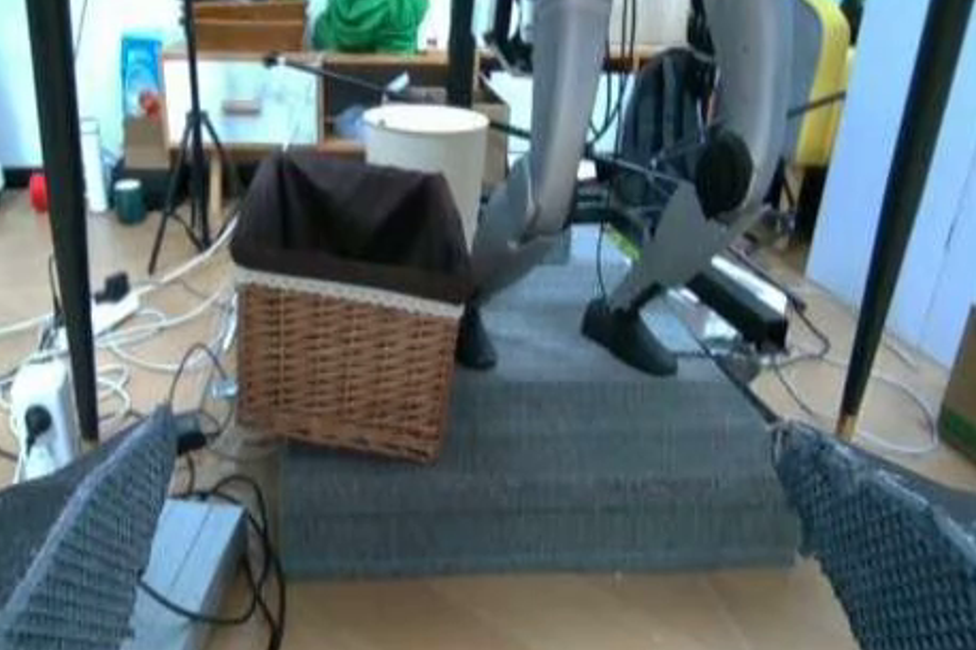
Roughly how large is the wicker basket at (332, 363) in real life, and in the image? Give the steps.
Physical size ≈ 29.0 cm
Endpoints: (239, 348), (449, 383)
Size in pixels = √((449 - 239)² + (383 - 348)²) = 213 px
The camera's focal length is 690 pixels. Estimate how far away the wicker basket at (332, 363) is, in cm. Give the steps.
Depth = focal length · physical size / size in pixels = 690 · 29.0 / 213 = 93.9 cm
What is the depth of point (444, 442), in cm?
103.8
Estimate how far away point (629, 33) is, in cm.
223.7
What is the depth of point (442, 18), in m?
2.350
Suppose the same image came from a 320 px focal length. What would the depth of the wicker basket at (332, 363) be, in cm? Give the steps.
Depth = focal length · physical size / size in pixels = 320 · 29.0 / 213 = 43.6 cm
